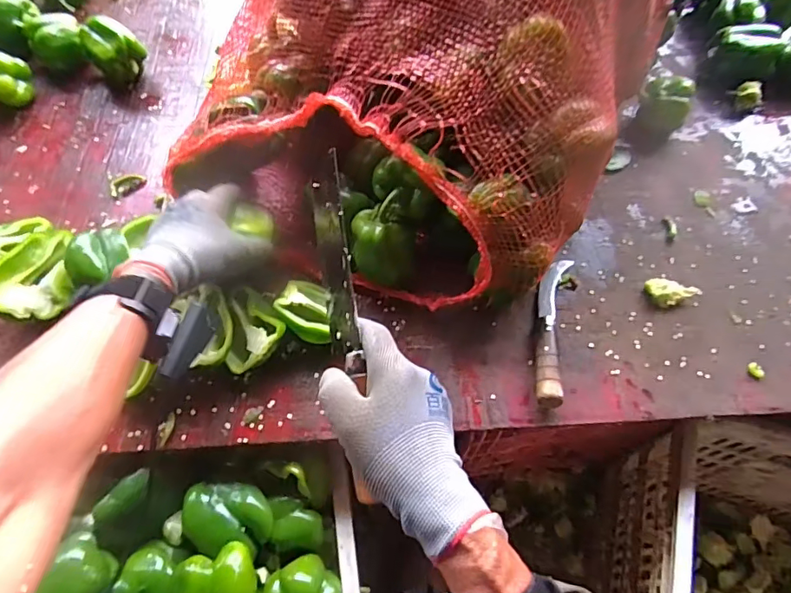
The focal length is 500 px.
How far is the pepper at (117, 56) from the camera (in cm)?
69.4
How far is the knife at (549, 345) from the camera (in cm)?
52.8
